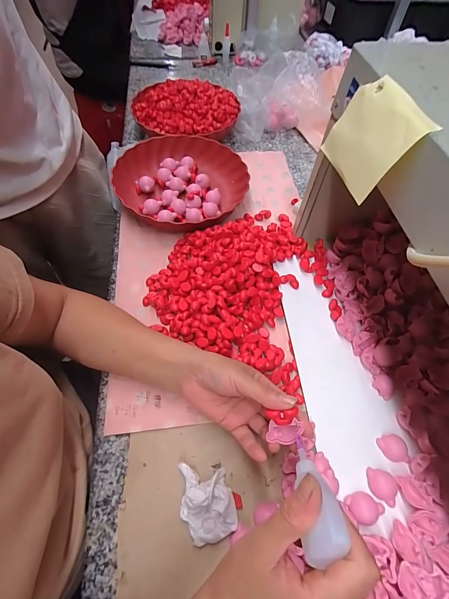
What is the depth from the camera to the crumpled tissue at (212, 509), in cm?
30.5
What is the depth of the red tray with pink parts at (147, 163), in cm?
54.6
